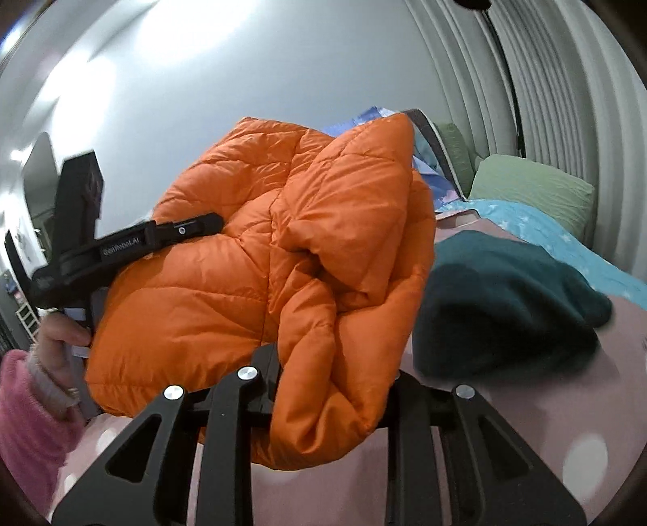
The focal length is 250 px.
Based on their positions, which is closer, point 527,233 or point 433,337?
point 433,337

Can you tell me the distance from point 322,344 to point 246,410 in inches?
1.32

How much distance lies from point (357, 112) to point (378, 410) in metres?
1.31

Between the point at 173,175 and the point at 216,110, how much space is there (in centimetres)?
44.0

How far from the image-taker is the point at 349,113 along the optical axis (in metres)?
1.08

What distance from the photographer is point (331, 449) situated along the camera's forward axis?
0.06 m

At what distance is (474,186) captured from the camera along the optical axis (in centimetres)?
83.1

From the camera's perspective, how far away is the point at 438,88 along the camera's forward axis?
1012 millimetres

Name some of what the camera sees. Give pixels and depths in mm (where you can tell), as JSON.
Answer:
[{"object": "green pillow", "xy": [530, 186]}, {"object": "jacket", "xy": [283, 263], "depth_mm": 97}, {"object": "pink sleeve", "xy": [32, 405]}, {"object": "dark green garment", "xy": [506, 308], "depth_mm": 152}, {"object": "pink dotted bed cover", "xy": [546, 425]}]

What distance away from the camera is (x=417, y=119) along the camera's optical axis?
0.90m

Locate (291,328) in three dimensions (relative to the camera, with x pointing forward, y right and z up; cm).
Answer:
(8.0, -0.9, -2.2)

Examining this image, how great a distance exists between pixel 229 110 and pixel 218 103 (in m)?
0.09

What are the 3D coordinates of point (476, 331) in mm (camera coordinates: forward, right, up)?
(171, 132, -59)

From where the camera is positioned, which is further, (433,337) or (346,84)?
(346,84)

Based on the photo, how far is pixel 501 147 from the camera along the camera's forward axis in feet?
2.56

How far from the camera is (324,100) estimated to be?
1061 mm

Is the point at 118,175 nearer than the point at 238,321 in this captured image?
No

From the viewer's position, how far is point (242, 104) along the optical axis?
105.2 cm
